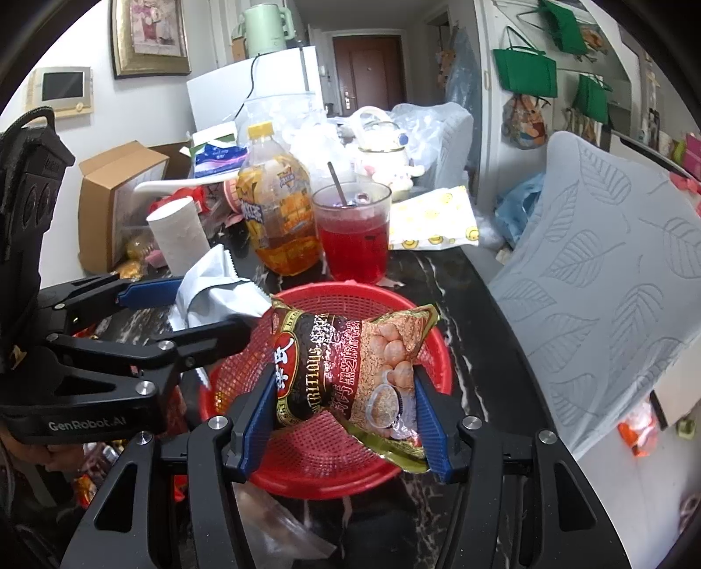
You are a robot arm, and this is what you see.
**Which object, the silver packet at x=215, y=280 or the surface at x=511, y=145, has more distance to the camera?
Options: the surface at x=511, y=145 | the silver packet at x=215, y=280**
the surface at x=511, y=145

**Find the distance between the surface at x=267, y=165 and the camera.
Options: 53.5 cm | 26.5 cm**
26.5 cm

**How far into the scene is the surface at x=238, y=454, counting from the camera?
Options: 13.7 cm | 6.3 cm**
6.3 cm

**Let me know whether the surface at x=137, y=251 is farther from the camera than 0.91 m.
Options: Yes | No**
No

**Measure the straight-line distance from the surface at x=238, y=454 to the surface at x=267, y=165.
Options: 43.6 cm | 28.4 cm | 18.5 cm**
28.4 cm

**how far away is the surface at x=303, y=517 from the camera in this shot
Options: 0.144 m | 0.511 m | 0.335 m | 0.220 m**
0.144 m

